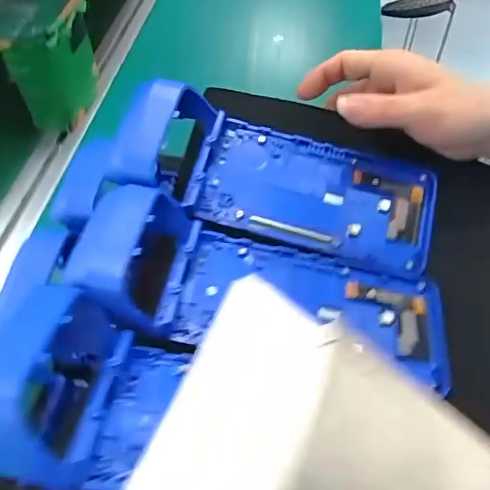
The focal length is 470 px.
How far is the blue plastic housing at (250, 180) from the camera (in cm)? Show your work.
Edges: (118, 128), (431, 236)
True span ≈ 23.3 cm
Span in pixels = sqrt((431 - 118)^2 + (236 - 128)^2) = 331 px
Distance = focal length * true span / span in pixels = 470 * 23.3 / 331 = 33.1 cm
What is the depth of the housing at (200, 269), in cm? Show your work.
Edges: (74, 237), (447, 368)
True span ≈ 23.8 cm
Span in pixels = sqrt((447 - 74)^2 + (368 - 237)^2) = 395 px
Distance = focal length * true span / span in pixels = 470 * 23.8 / 395 = 28.3 cm
